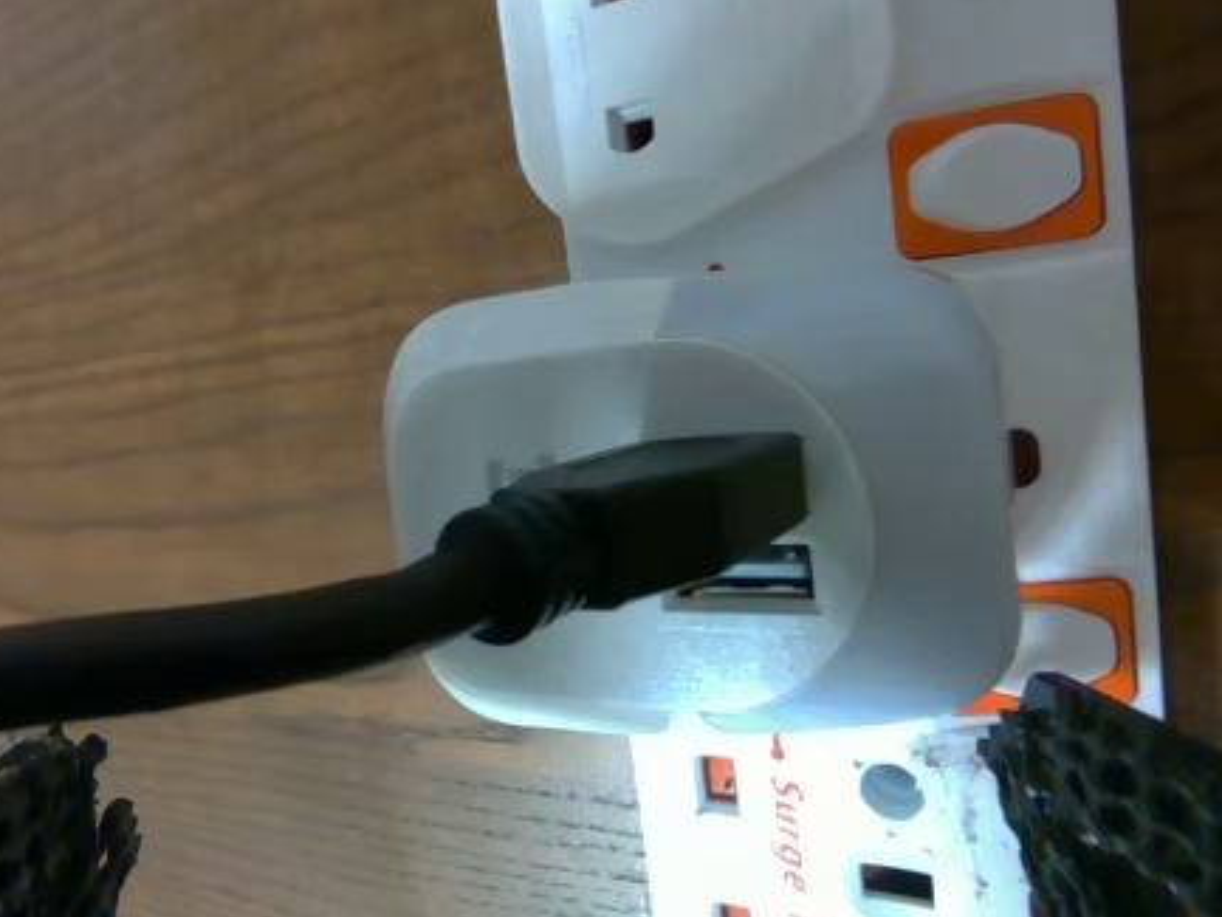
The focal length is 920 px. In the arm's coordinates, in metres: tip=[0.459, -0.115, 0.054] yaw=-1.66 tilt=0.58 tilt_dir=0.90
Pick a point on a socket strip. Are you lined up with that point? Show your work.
Socket strip: at (833, 847)
Spot straight below the gripper: (554, 749)
Gap right in the picture ≈ 0.026 m
Gap up in the picture ≈ -0.021 m
Picture right, in the arm's axes = (cos(yaw), sin(yaw)) = (cos(-1.66), sin(-1.66)) = (-0.089, -0.996)
Picture up, in the arm's axes = (-sin(yaw), cos(yaw)) = (0.996, -0.089)
Move = gap right × picture right + gap up × picture up = 0.026 × (-0.089, -0.996) + (-0.021) × (0.996, -0.089) = (-0.023, -0.024) m
Goal = tip + move = (0.459, -0.115) + (-0.023, -0.024) = (0.436, -0.139) m
Distance to move = √((-0.023)² + (-0.024)²) = 0.033 m
Lined up (within 0.02 m)? 0.033 ≥ 0.02, so no
